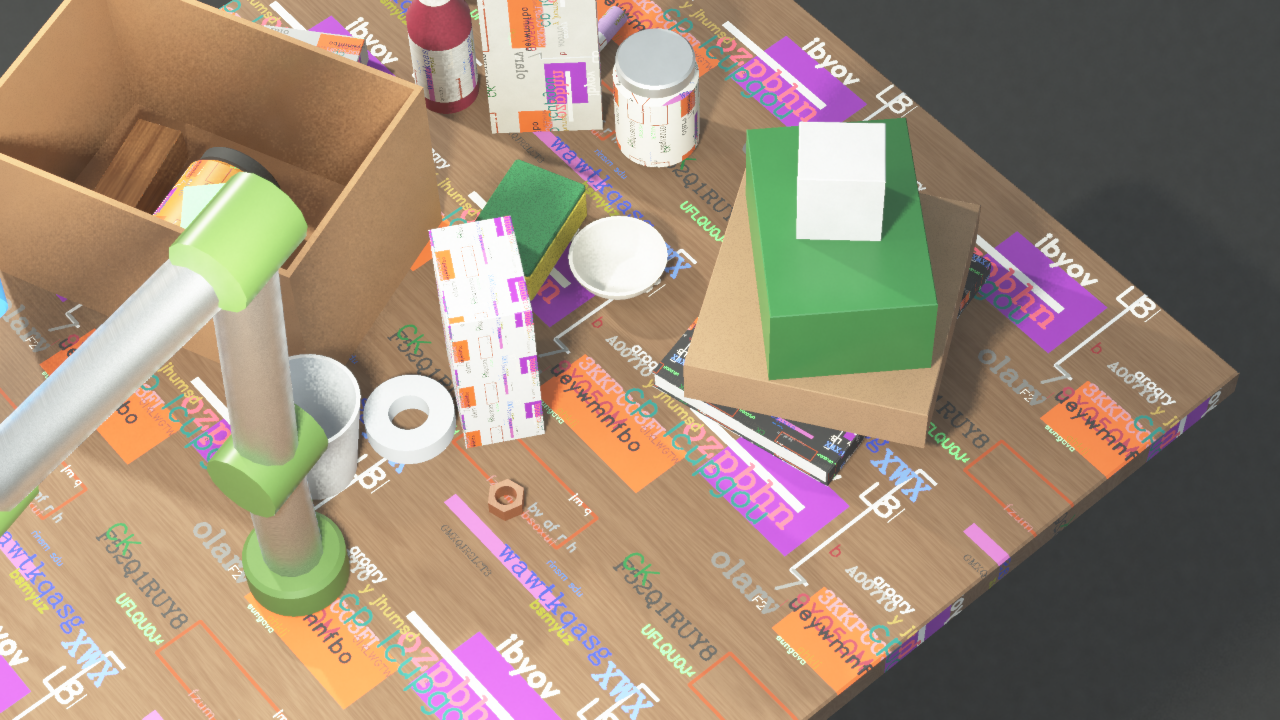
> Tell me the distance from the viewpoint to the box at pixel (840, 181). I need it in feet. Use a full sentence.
From the lens, the box at pixel (840, 181) is about 6.4 feet away.
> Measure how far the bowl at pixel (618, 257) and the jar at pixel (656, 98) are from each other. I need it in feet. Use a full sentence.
The straight-line distance between the bowl at pixel (618, 257) and the jar at pixel (656, 98) is 0.4 feet.
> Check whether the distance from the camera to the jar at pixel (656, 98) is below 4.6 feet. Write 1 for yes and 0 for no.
0
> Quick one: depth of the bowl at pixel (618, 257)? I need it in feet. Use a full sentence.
Looking through the camera, the bowl at pixel (618, 257) is about 7.1 feet away.
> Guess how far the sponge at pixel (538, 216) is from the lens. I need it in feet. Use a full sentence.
Along the camera's viewing axis, the sponge at pixel (538, 216) is 7.1 feet out.
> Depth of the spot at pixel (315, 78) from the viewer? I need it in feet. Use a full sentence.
In this image, the depth of the spot at pixel (315, 78) is roughly 6.9 feet.
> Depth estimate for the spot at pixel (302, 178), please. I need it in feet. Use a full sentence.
The z-distance from the camera to the spot at pixel (302, 178) is 7.3 feet.
